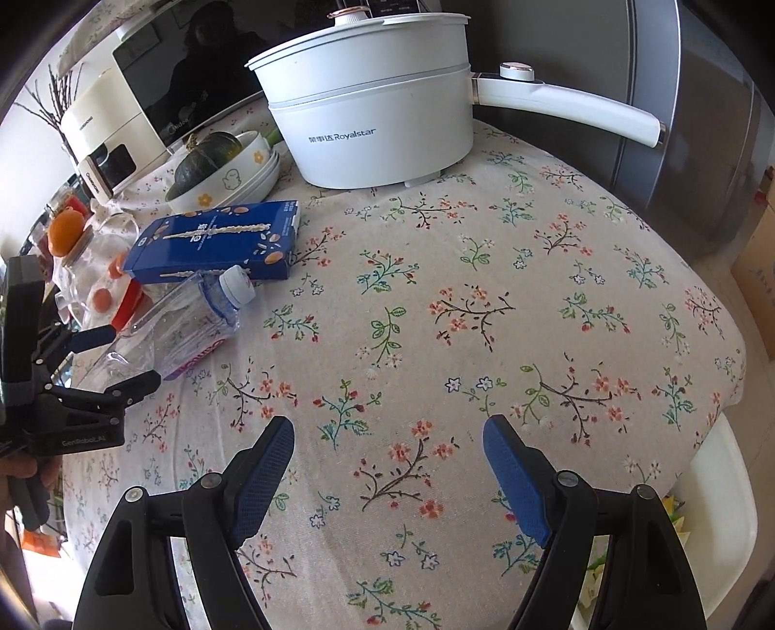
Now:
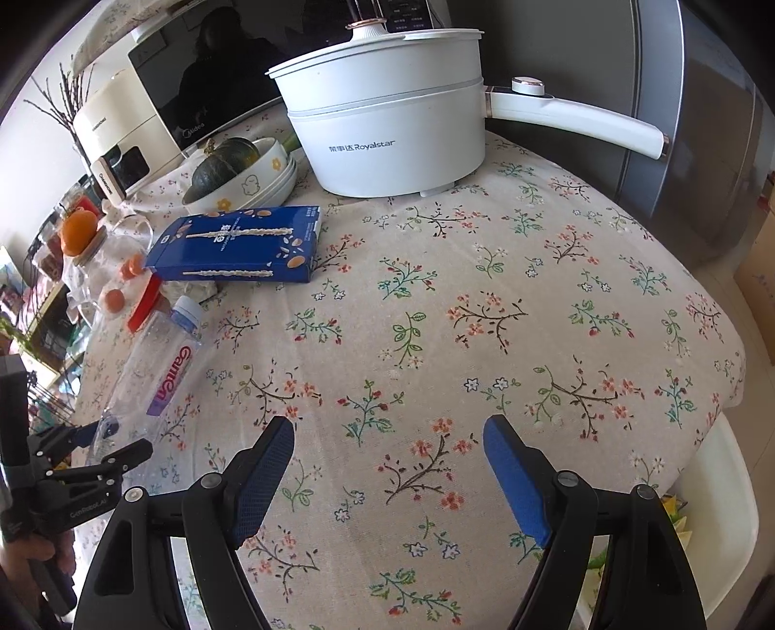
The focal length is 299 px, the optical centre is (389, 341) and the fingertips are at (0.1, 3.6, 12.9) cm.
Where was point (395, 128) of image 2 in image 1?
[376, 116]
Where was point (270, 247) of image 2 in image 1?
[248, 244]
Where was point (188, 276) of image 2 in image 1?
[165, 278]
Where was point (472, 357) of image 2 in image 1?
[455, 355]
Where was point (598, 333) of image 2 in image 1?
[591, 328]
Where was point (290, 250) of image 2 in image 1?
[268, 246]
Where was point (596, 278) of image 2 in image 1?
[589, 270]
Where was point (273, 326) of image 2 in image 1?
[251, 324]
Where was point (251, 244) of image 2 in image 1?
[230, 242]
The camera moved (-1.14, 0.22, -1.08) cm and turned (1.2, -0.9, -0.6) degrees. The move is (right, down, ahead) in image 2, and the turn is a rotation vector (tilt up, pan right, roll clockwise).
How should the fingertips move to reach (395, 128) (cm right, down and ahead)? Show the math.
Match in image 1: (376, 116)
Lens distortion: too large to triangulate
Estimated depth: about 21.2 cm
Right of the camera: about 0.5 cm
Down from the camera: about -18.6 cm
Offset = (right, down, depth) - fingertips = (0.5, -18.6, 21.2) - (0.1, 3.6, 12.9) = (0.4, -22.2, 8.3) cm
Between the fingers? no
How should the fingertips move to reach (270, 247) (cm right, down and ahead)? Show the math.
Match in image 1: (248, 244)
Lens distortion: too large to triangulate
Estimated depth: about 24.0 cm
Right of the camera: about -10.5 cm
Down from the camera: about -8.2 cm
Offset = (right, down, depth) - fingertips = (-10.5, -8.2, 24.0) - (0.1, 3.6, 12.9) = (-10.6, -11.8, 11.1) cm
Between the fingers? no
